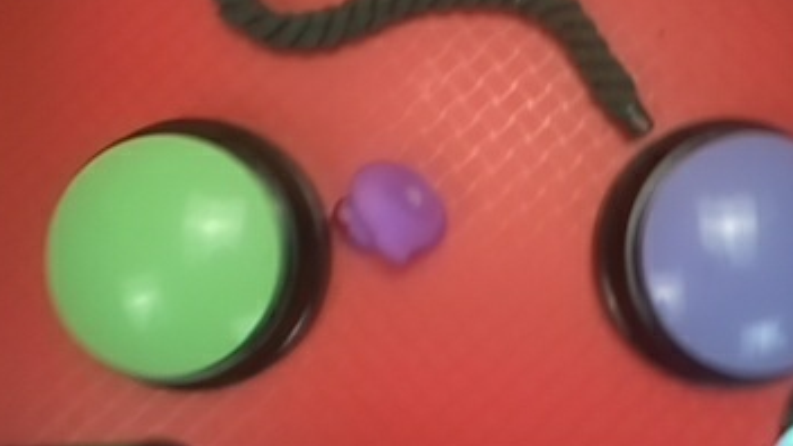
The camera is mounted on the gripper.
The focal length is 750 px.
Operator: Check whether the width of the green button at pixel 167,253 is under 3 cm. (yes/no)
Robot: No.
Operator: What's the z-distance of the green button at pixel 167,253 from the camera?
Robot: Approx. 21.3 cm.
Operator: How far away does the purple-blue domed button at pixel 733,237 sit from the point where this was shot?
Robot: Approx. 21.7 cm.
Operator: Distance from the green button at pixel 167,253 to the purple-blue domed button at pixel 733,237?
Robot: Approx. 16.5 cm.
